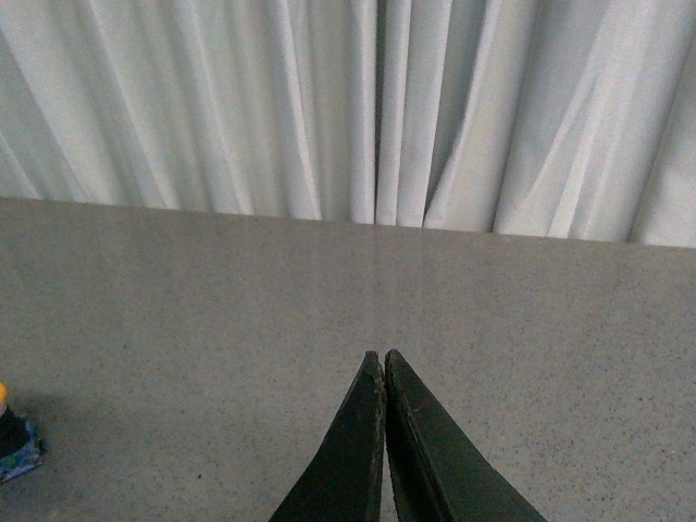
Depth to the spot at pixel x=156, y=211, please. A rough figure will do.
744 millimeters
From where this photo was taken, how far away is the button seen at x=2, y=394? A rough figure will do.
317 millimeters
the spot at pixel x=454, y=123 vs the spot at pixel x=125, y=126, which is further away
The spot at pixel x=125, y=126
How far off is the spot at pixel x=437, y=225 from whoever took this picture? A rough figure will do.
657 millimeters
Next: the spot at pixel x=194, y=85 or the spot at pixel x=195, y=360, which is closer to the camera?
The spot at pixel x=195, y=360
